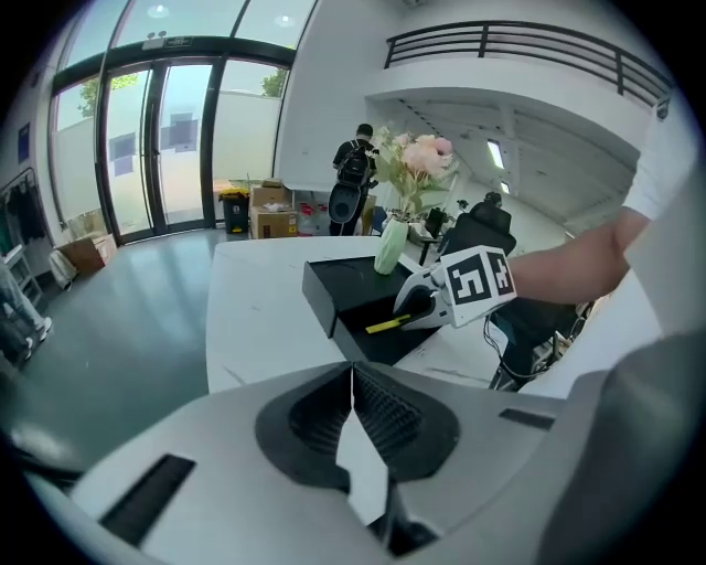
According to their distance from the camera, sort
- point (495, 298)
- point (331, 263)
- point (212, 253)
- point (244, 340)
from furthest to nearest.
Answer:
point (212, 253)
point (331, 263)
point (244, 340)
point (495, 298)

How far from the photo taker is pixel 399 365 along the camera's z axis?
276mm

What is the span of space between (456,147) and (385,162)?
5.07 meters

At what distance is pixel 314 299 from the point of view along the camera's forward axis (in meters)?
0.32

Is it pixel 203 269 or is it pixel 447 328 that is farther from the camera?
pixel 203 269

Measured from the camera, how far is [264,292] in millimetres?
341

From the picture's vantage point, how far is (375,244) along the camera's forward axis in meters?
0.73

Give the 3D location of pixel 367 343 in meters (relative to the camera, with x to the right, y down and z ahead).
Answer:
(0.027, 0.115, 0.297)

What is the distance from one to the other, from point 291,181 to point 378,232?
2.15 meters

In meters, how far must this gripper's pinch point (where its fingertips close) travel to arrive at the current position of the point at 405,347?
0.23

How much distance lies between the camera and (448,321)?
0.23 meters

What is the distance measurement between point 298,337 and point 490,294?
29.0 centimetres

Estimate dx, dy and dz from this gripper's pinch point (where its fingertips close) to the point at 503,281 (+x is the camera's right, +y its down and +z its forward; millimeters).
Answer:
(164, -53, 43)

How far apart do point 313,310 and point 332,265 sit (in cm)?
10.9

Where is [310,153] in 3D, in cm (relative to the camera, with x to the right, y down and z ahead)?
(-63.0, -189.5, 208.0)

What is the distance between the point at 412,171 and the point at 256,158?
107.64 inches

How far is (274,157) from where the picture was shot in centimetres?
201.5

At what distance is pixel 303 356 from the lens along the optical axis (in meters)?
0.25

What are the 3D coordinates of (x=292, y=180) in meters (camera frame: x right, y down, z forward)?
(-0.902, -1.520, 2.200)

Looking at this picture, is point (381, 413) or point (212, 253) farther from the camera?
point (212, 253)

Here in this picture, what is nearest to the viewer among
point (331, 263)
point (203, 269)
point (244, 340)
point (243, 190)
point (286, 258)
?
point (244, 340)

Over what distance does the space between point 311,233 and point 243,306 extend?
1957mm

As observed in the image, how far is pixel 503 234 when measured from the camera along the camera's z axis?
981 millimetres

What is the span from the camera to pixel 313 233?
2123mm

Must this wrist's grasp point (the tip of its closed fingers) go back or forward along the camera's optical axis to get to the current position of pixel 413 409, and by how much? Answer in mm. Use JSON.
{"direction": "back", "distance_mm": 57}

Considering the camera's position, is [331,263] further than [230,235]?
No

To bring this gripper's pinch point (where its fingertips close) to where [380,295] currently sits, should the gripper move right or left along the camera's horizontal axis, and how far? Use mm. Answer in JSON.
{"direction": "right", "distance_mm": 45}
